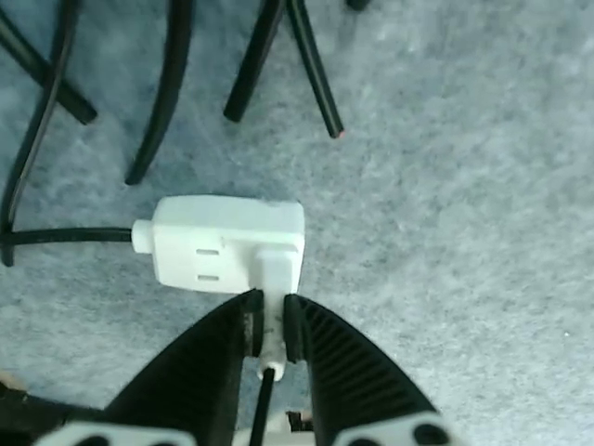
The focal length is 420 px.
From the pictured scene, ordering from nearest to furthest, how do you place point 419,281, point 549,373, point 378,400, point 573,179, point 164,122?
1. point 378,400
2. point 164,122
3. point 573,179
4. point 419,281
5. point 549,373

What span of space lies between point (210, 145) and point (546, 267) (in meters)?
0.133

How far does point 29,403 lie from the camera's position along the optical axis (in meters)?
0.223

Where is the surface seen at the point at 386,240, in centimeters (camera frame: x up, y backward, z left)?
(-0.6, -15.2, -2.9)

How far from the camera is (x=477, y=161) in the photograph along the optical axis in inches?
5.16

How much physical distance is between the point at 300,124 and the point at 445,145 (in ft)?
0.146

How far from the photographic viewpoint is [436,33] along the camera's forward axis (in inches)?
4.28

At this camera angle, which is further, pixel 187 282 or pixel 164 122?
pixel 187 282

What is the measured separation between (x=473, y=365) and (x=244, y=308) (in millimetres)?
144

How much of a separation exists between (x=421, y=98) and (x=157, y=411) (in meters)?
0.101

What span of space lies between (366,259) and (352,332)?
5.6 cm

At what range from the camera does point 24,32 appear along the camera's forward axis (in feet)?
0.354

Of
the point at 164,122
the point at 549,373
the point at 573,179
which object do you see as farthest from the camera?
the point at 549,373

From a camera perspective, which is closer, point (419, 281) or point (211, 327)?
point (211, 327)

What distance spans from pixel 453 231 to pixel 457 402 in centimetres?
12.8

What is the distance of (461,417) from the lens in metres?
0.240

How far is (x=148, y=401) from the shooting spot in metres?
0.081

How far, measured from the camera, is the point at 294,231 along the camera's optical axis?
0.129 metres

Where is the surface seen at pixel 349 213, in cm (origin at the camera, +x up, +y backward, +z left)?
(0.4, -14.5, -1.5)

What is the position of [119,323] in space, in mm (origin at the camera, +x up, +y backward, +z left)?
(-44, -184, 83)

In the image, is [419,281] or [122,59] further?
[419,281]

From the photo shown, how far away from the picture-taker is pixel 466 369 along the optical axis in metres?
0.209

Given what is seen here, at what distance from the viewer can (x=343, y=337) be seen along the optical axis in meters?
0.104
